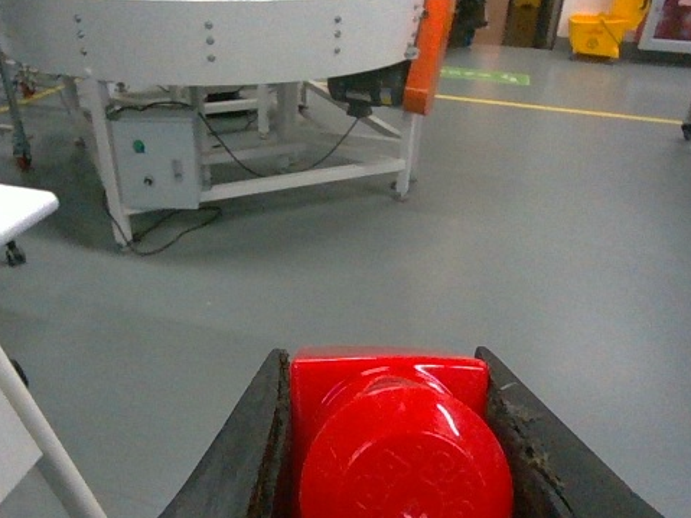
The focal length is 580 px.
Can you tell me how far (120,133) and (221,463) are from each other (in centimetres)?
188.9

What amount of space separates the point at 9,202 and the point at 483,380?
2.446ft

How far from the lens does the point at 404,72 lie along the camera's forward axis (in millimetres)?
2068

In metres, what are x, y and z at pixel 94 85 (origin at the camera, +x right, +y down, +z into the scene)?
(-0.746, -0.514, 1.682)

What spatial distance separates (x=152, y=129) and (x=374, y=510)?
187.9cm

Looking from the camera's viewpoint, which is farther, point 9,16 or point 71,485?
point 9,16

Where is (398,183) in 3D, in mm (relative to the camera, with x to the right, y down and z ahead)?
(219, -313, 2434)

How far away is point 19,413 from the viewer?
0.844m

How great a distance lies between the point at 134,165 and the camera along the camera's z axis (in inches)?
72.53

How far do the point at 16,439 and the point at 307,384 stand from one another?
92.4 centimetres

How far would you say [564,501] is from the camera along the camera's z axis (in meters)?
0.068

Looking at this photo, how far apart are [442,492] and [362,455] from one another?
1.0 centimetres

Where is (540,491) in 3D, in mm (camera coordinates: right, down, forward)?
(23, 28, 71)

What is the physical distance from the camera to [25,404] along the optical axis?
84.5 centimetres

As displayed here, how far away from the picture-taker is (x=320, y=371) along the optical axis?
9.0 centimetres

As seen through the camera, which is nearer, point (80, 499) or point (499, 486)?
point (499, 486)

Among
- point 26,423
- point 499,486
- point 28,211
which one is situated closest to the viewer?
point 499,486

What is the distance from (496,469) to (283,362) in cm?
3.7

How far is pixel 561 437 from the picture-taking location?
76 millimetres

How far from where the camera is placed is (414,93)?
2054 mm

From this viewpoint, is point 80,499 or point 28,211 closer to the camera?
point 28,211

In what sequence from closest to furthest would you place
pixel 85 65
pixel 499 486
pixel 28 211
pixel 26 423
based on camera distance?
pixel 499 486 → pixel 28 211 → pixel 26 423 → pixel 85 65

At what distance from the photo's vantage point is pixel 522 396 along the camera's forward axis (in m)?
0.086
